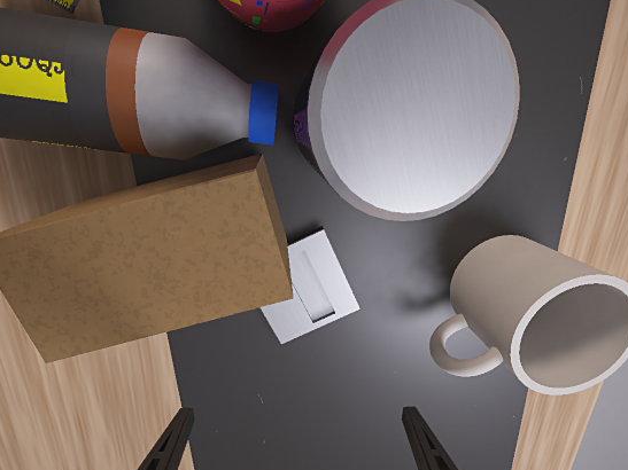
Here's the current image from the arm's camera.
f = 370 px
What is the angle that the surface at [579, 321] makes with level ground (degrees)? 90
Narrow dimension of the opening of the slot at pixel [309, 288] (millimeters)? 18
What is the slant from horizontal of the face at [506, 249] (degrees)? 90
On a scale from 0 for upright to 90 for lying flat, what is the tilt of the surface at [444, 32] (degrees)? 90
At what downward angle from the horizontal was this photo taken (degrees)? 73
